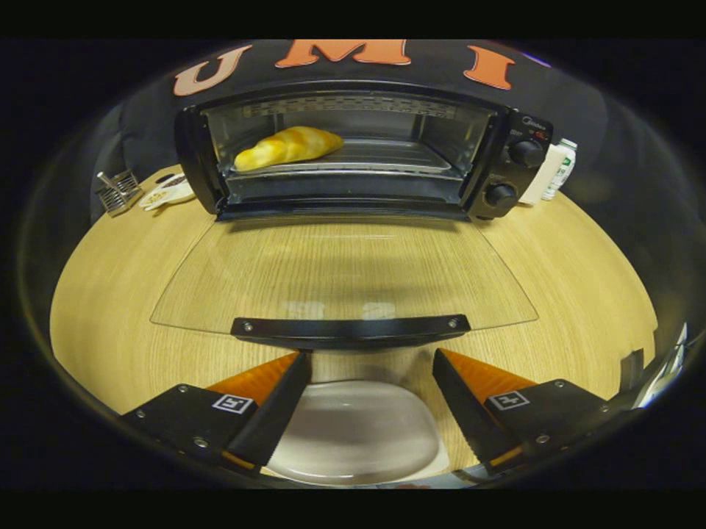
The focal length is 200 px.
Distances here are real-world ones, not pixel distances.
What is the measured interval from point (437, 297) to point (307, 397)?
6.01 inches

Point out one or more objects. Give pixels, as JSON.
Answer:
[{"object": "oven", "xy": [364, 154]}]

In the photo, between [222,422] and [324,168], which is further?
[324,168]

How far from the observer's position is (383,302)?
0.578 feet

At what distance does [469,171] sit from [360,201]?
0.162 m

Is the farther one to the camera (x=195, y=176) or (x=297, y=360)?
(x=195, y=176)

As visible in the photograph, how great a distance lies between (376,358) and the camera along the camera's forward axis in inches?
5.81

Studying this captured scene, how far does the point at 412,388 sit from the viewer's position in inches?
5.19

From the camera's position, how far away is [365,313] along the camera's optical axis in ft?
0.552

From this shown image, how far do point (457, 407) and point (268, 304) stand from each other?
0.176 m

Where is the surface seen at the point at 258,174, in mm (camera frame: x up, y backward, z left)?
(125, -212, 123)

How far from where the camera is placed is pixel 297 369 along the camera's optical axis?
0.114 m

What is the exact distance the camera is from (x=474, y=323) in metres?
0.167

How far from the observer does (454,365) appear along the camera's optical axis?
104mm

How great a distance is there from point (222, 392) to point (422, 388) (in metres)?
0.154

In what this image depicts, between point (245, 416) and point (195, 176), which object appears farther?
point (195, 176)

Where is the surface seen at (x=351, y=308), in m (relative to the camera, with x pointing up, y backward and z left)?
(-0.038, -0.170, 0.001)

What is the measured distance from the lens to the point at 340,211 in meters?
0.246
